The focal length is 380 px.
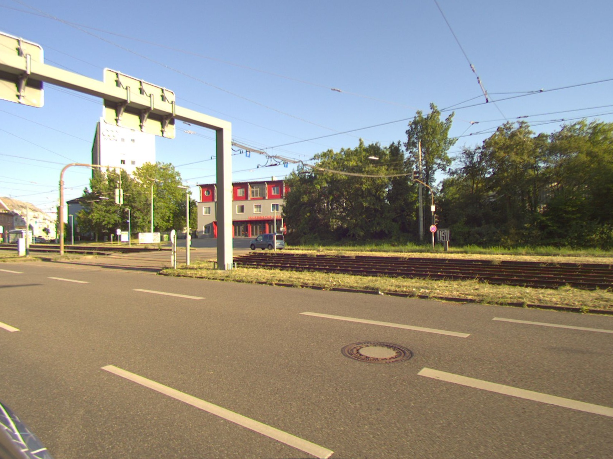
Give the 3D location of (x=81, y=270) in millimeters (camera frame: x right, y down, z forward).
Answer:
(-10590, 1859, 18115)

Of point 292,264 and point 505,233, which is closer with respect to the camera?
point 292,264

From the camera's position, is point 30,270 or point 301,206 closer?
point 30,270

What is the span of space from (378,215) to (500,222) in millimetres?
12262

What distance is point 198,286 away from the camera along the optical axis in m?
11.5

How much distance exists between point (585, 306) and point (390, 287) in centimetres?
416

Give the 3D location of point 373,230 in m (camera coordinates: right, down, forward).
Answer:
(7.28, 0.05, 41.42)

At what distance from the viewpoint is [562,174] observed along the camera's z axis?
1601 inches

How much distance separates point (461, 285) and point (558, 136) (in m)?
38.4

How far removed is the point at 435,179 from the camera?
138 feet

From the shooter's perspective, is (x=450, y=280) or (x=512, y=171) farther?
(x=512, y=171)

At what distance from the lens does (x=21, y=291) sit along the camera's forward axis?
10.1m

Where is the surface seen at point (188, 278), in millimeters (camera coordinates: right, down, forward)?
(-4390, 1772, 14286)

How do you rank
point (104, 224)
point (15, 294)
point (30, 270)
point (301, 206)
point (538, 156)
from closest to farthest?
point (15, 294)
point (30, 270)
point (538, 156)
point (301, 206)
point (104, 224)

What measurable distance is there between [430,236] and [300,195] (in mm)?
16355

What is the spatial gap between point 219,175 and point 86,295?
7198 mm

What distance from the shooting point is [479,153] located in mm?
38522

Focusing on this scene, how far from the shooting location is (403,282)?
35.4 feet

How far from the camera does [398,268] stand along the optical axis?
1624cm

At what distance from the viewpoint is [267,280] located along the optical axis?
12.4m

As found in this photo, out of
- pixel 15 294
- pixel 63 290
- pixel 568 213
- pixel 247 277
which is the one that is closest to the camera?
pixel 15 294

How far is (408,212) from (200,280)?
35646mm

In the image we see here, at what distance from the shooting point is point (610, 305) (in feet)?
23.8
